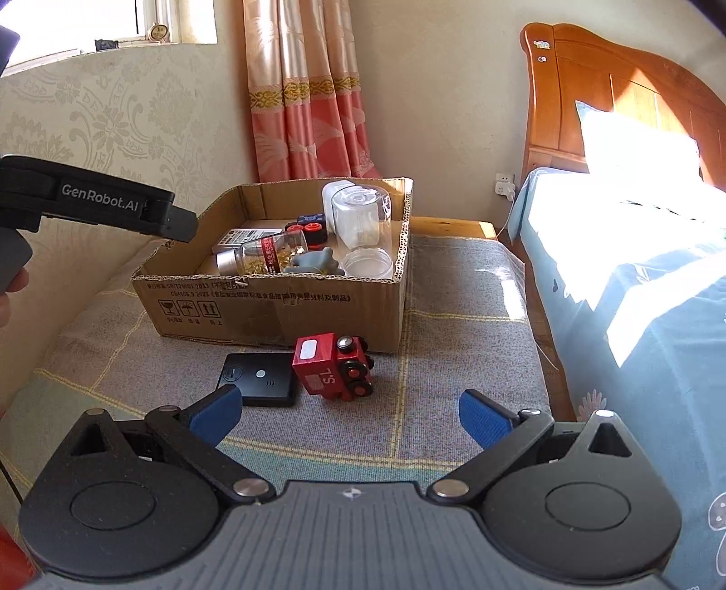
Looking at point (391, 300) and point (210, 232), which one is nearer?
point (391, 300)

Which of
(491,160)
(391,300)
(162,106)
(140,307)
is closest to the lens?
(391,300)

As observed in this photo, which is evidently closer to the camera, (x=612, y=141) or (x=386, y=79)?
(x=612, y=141)

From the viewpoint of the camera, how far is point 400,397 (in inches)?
10.00

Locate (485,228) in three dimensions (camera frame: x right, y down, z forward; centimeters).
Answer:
(19.8, -12.2, 46.0)

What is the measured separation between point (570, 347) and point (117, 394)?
0.90 m

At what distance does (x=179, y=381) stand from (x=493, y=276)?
1.141ft

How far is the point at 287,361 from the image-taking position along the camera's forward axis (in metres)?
0.28

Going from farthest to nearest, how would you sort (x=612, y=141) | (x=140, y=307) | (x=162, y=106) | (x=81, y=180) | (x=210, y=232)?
(x=612, y=141) → (x=162, y=106) → (x=210, y=232) → (x=140, y=307) → (x=81, y=180)

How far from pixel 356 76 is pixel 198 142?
727 mm

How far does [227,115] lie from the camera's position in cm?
71.0

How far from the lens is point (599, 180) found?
907mm

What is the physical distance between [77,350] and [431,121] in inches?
55.00

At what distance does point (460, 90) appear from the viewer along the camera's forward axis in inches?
43.55

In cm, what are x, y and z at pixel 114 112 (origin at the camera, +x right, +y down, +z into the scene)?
(-37.6, -31.6, 36.8)

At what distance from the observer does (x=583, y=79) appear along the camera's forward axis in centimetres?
82.5

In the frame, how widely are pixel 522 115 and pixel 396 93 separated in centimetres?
53.7

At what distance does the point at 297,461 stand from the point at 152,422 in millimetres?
159

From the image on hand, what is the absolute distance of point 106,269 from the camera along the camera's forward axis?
428mm

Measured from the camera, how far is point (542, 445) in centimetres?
7.6

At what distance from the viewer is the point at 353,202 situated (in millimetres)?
281

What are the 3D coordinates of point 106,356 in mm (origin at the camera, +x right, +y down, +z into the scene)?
(-272, 50, 303)

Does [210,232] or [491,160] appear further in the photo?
[491,160]
